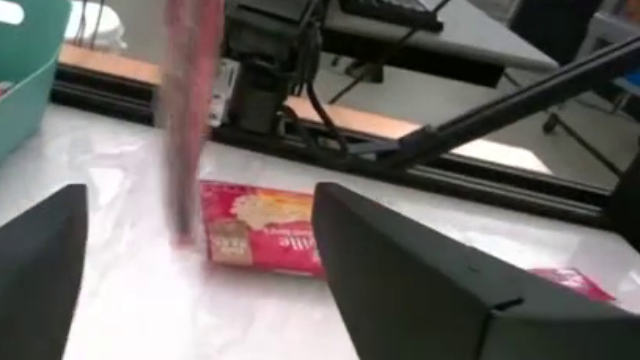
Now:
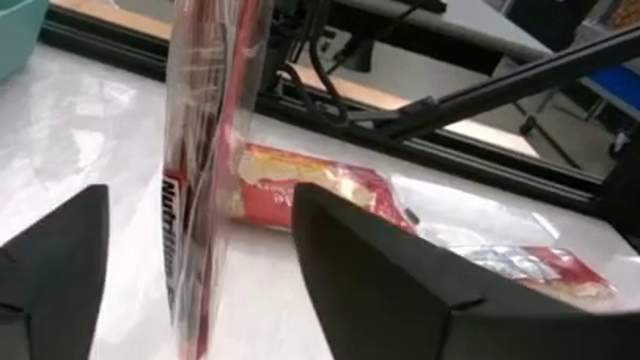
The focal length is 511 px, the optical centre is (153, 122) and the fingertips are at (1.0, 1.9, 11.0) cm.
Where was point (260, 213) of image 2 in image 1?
[267, 258]
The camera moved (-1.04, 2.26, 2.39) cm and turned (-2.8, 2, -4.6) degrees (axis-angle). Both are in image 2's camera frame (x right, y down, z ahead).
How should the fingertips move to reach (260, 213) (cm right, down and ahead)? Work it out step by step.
In image 1: (267, 258)
Lens distortion: small
Corrected for the turn = (267, 258) rotated by (2.8, -2, 4.6) degrees = (237, 239)
Shift in y = 239 − 213 = 26 px
Pixels from centre = 239 − 122 = 117 px
Depth = (focal length × move down − pixels from centre × move ahead) / shift = (511 × 2.26 − 117 × 2.39) / 26 = (1154.86 − 279.63) / 26 = 875.23 / 26 = 33.7 cm
Right of the camera = (x − centre x) × depth / focal length = (260 − 153) × 33.7 / 511 = 7.1 cm
Down from the camera = (y − centre y) × depth / focal length = (213 − 122) × 33.7 / 511 = 6.0 cm
Offset = (right, down, depth) − fingertips = (7.1, 6.0, 33.7) − (1.0, 1.9, 11.0) = (6.1, 4.1, 22.7) cm
If I closed now, would that point be between the fingertips? no
